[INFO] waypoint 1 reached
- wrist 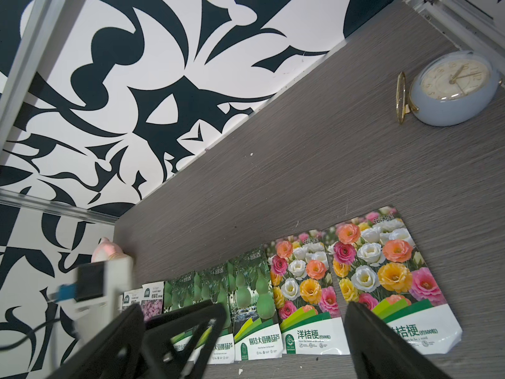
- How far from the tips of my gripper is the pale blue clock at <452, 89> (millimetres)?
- Something like 361 millimetres.
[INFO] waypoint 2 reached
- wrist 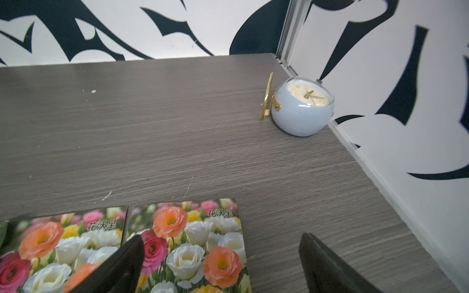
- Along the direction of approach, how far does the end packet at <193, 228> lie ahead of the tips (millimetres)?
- 54 millimetres forward.
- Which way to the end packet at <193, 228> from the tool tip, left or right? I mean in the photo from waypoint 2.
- Left, that's it.
